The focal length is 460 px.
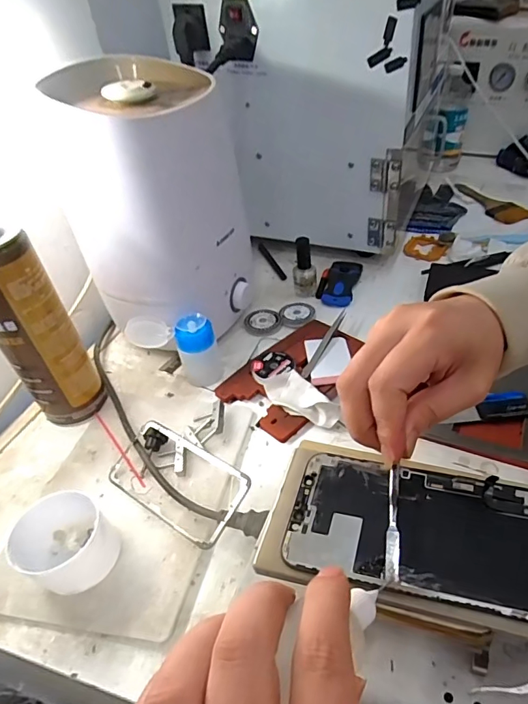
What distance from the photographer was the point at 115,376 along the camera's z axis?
0.57 m

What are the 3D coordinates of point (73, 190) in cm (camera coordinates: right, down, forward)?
(-17.5, -14.8, 48.9)

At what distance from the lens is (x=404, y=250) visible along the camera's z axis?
714mm

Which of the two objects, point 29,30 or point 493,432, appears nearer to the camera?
point 493,432

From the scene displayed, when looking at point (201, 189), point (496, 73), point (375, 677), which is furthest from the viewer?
point (496, 73)

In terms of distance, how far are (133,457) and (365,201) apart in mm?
433

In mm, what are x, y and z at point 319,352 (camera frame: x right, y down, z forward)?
(67, 4, 534)

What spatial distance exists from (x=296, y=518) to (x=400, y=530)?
0.174 ft

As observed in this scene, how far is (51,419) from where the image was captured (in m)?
0.52

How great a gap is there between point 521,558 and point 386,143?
51.2 centimetres

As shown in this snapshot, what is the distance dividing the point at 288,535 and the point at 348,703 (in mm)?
102

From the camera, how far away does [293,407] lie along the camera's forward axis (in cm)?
47.8

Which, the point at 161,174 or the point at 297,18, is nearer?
the point at 161,174

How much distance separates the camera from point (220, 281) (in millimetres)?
549

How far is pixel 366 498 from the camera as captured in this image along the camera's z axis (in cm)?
23.5

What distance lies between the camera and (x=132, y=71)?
1.707 ft

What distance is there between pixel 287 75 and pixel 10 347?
1.396 ft

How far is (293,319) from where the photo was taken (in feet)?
1.99

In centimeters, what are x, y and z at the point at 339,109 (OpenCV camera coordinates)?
(9.5, -28.3, 57.7)

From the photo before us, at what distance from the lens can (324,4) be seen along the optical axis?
0.54m

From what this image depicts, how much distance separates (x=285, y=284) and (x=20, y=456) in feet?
1.27

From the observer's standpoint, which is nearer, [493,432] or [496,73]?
[493,432]

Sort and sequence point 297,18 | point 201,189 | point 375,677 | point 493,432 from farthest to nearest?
point 297,18
point 201,189
point 493,432
point 375,677
